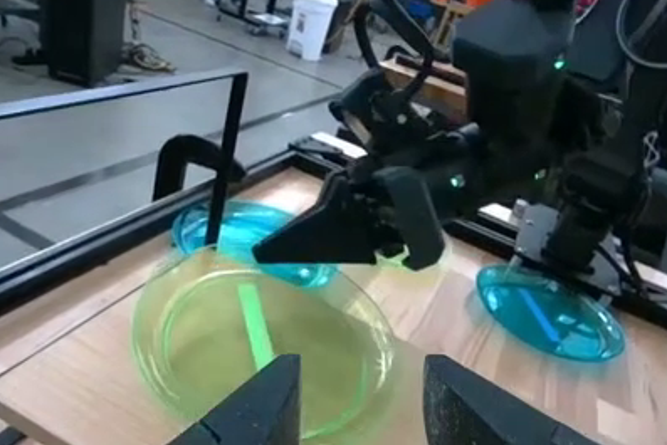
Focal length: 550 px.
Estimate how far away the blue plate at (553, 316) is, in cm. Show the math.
True span ≈ 15.1 cm
Opposite edges: (477, 280), (620, 352)
Span in the image = √((620 - 477)² + (352 - 280)²) = 160 px
Distance from the camera = focal length · true span / span in the image = 550 · 15.1 / 160 = 51.9 cm
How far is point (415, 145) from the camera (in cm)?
35.2
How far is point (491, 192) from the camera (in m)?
0.360
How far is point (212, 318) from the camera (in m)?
0.351
